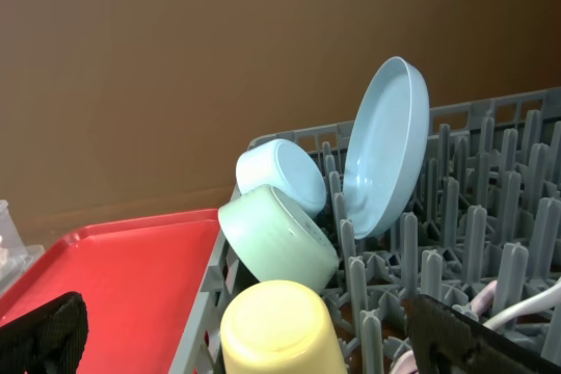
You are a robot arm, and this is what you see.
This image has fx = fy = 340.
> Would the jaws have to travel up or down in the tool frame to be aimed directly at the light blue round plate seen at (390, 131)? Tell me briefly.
It's down in the gripper's frame.
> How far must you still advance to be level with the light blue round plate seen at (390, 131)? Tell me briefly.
Something like 11.6 in.
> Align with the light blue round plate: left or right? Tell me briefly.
My answer: right.
